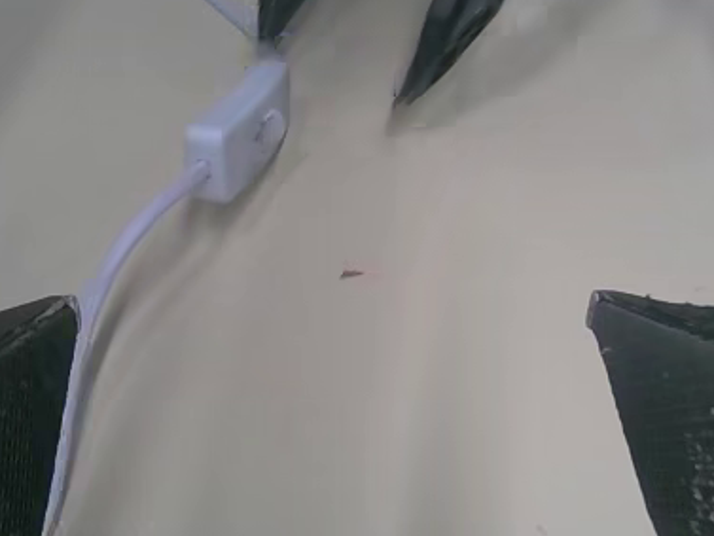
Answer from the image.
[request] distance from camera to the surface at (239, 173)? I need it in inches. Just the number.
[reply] 9.0
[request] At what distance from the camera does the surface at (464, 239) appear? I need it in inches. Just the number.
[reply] 9.2
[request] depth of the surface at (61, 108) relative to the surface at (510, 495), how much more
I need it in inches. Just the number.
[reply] 2.5
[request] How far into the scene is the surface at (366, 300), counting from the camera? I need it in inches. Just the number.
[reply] 8.7
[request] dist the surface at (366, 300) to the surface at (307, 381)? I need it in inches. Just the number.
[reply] 1.2
